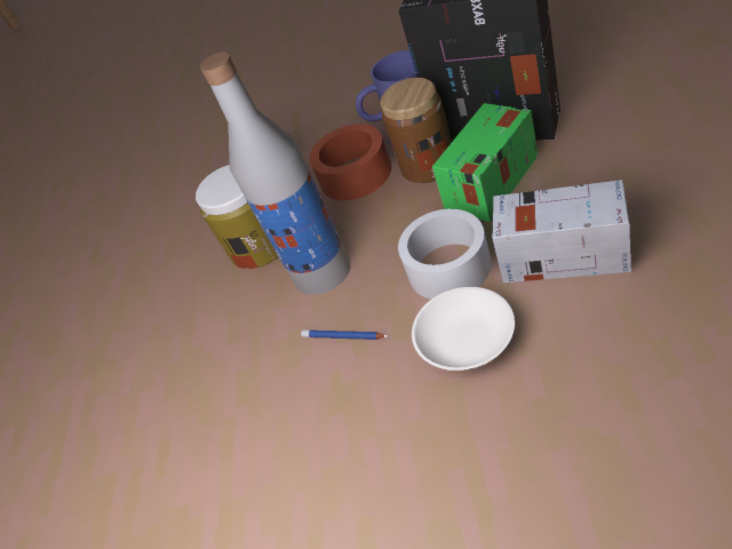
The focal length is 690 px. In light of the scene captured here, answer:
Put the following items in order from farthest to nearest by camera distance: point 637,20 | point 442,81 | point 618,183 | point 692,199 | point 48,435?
point 637,20 → point 442,81 → point 48,435 → point 692,199 → point 618,183

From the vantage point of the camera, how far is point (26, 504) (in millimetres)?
757

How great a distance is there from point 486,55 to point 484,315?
323 millimetres

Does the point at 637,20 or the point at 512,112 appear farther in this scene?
the point at 637,20

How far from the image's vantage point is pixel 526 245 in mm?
715

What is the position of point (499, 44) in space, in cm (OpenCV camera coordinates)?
(15.7, -27.2, 81.8)

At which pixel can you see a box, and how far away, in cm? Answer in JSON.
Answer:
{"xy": [562, 232], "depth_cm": 69.5}

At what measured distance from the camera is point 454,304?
748 millimetres

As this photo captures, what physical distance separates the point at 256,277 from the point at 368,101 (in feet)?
1.21

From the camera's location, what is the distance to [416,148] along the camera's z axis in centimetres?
86.9

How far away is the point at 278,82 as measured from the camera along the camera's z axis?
1.22 meters

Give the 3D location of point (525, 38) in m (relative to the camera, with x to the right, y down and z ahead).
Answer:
(0.184, -0.273, 0.803)

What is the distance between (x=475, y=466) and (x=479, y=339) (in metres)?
0.14

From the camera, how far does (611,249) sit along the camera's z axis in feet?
2.31

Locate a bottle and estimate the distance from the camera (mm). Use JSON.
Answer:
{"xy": [278, 185], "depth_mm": 720}

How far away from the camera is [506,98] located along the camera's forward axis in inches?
34.40

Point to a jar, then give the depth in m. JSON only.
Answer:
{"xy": [415, 127], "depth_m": 0.847}

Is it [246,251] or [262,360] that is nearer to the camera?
[262,360]

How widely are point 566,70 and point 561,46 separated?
6.6 cm

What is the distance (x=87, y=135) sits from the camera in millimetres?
1300
